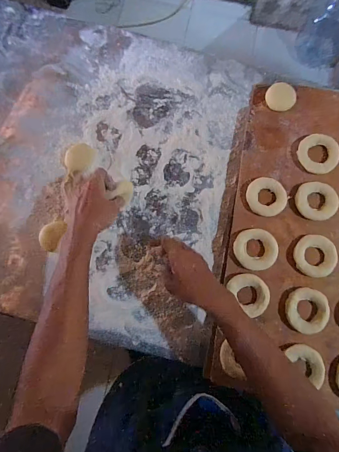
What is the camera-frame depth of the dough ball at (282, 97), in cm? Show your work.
Edges: (264, 97), (296, 97)
True span across the line of sight ≈ 6.5 cm
Span in pixels = 296 - 264 = 32 px
Focal length ≈ 290 px
Depth = focal length · true span / span in pixels = 290 · 6.5 / 32 = 58.9 cm
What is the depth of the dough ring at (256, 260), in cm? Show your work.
Edges: (232, 249), (278, 249)
True span across the line of sight ≈ 8.2 cm
Span in pixels = 278 - 232 = 46 px
Depth = focal length · true span / span in pixels = 290 · 8.2 / 46 = 51.7 cm
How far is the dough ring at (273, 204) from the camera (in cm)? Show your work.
Edges: (245, 197), (288, 197)
True span across the line of sight ≈ 7.9 cm
Span in pixels = 288 - 245 = 43 px
Depth = focal length · true span / span in pixels = 290 · 7.9 / 43 = 53.3 cm
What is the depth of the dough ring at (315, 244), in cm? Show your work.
Edges: (293, 256), (337, 256)
True span across the line of sight ≈ 8.0 cm
Span in pixels = 337 - 293 = 44 px
Depth = focal length · true span / span in pixels = 290 · 8.0 / 44 = 52.7 cm
